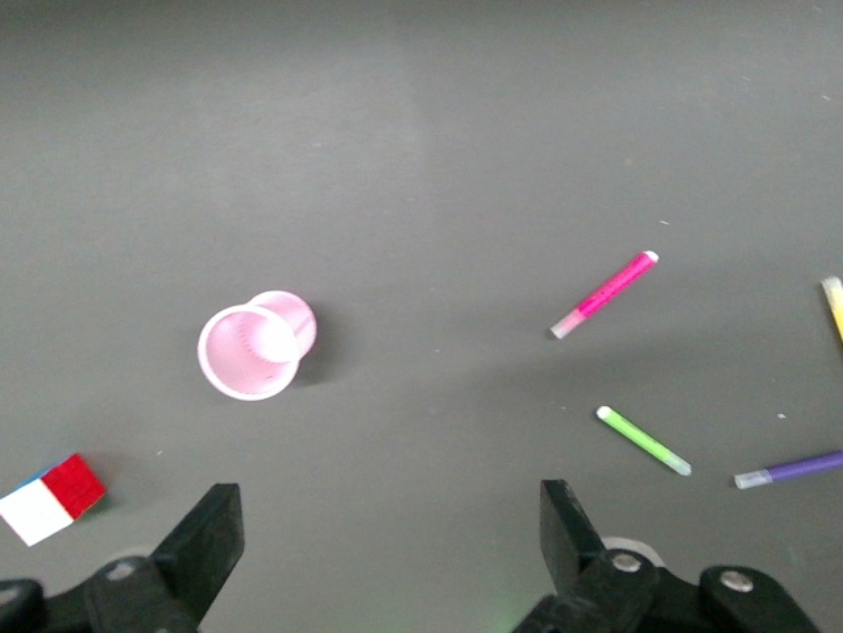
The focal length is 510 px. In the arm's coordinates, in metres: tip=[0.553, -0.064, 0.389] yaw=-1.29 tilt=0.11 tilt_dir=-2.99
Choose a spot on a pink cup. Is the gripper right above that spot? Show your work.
Pink cup: at (252, 350)
Where the gripper would land: (421, 307)
Error right in the picture ≈ -0.184 m
Error up in the picture ≈ -0.043 m
Picture right, in the arm's axes = (cos(yaw), sin(yaw)) = (cos(-1.29), sin(-1.29)) = (0.277, -0.961)
Picture up, in the arm's axes = (-sin(yaw), cos(yaw)) = (0.961, 0.277)
Move = error right × picture right + error up × picture up = -0.184 × (0.277, -0.961) + (-0.043) × (0.961, 0.277) = (-0.092, 0.165) m
Goal = tip + move = (0.553, -0.064) + (-0.092, 0.165) = (0.461, 0.101) m
Length of the move = √((-0.092)² + 0.165²) = 0.189 m
Lined up (within 0.02 m)? 0.189 ≥ 0.02, so no
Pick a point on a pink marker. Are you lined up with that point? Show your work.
Pink marker: at (606, 292)
Where the gripper would land: (421, 307)
Error right in the picture ≈ 0.200 m
Error up in the picture ≈ 0.012 m
Picture right, in the arm's axes = (cos(yaw), sin(yaw)) = (cos(-1.29), sin(-1.29)) = (0.277, -0.961)
Picture up, in the arm's axes = (-sin(yaw), cos(yaw)) = (0.961, 0.277)
Move = error right × picture right + error up × picture up = 0.200 × (0.277, -0.961) + 0.012 × (0.961, 0.277) = (0.067, -0.189) m
Goal = tip + move = (0.553, -0.064) + (0.067, -0.189) = (0.620, -0.253) m
Length of the move = √(0.067² + (-0.189)²) = 0.201 m
Lined up (within 0.02 m)? 0.201 ≥ 0.02, so no
